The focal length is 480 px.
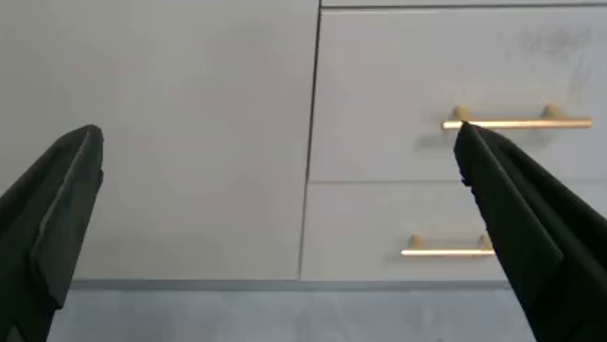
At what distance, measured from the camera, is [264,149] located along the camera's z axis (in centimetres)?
59.5

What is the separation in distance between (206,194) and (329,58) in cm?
27.0

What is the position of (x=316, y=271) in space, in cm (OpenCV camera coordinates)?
(1.9, 17.3, 83.0)

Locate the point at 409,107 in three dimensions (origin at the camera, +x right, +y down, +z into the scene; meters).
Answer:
(0.120, -0.074, 0.563)

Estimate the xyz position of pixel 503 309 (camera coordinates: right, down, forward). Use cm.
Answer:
(31.7, 22.1, 81.0)

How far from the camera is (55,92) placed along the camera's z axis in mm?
497

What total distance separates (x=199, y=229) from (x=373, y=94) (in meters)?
0.34

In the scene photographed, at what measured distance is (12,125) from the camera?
522 millimetres

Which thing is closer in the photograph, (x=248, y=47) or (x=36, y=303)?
(x=36, y=303)

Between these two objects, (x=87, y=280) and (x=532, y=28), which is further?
(x=87, y=280)

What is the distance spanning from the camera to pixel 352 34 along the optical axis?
476 millimetres

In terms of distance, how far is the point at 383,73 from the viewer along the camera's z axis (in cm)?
52.0

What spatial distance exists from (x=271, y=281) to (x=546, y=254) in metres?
0.72

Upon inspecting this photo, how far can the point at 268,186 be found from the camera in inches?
25.57

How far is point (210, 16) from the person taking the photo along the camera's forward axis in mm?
448

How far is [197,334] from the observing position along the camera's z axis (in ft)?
2.32

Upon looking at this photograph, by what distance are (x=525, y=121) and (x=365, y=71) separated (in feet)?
0.68

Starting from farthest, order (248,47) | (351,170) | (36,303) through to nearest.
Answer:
(351,170), (248,47), (36,303)

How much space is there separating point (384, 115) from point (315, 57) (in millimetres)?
121

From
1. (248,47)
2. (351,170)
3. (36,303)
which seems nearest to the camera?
(36,303)

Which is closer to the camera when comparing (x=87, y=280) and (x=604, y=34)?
(x=604, y=34)

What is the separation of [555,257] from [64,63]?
0.50 metres

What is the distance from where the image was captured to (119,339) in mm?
694
